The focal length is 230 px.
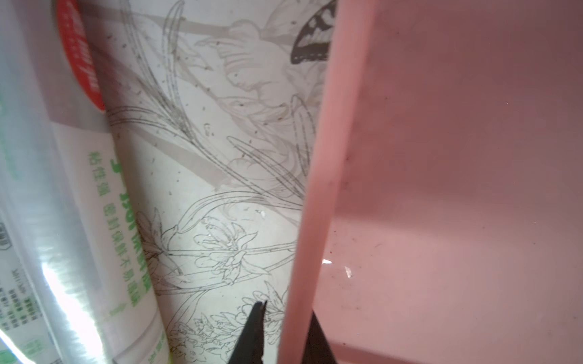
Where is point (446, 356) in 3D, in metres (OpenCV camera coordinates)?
(0.096, 0.102, 0.145)

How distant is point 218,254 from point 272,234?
0.038 meters

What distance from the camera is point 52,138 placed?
0.279 ft

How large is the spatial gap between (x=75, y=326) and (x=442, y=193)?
7.45 inches

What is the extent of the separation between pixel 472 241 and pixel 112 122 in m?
0.206

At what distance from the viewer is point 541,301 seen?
13.1cm

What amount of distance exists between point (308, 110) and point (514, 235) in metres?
0.123

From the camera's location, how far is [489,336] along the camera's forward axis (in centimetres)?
13.9

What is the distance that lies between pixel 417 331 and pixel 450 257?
0.050 meters

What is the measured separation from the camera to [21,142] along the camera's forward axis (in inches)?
3.15

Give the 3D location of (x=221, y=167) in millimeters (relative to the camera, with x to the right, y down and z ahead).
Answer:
(-40, -8, 128)

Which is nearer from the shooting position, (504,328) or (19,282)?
(19,282)

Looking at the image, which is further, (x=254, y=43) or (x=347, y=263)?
(x=347, y=263)

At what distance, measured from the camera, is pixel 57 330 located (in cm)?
10.2

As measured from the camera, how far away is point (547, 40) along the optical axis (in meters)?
0.102

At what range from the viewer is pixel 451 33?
103 mm

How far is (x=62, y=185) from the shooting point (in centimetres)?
8.8

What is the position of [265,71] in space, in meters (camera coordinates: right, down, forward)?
(-0.013, -0.052, 0.115)

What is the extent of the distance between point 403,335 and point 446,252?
0.058 metres

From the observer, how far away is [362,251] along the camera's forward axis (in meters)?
0.132
